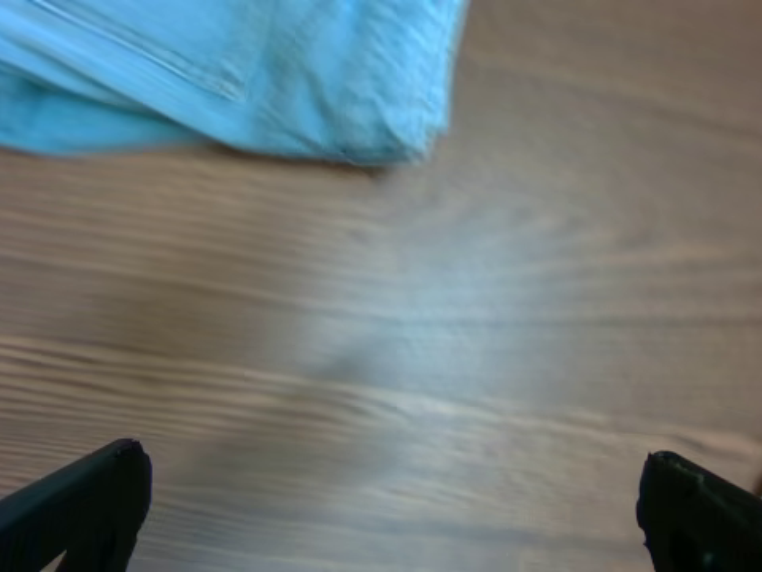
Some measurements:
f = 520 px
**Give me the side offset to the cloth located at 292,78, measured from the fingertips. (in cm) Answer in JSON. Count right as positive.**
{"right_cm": -5.4}

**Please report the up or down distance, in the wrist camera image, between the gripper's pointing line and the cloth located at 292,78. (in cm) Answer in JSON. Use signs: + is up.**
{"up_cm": 5.2}

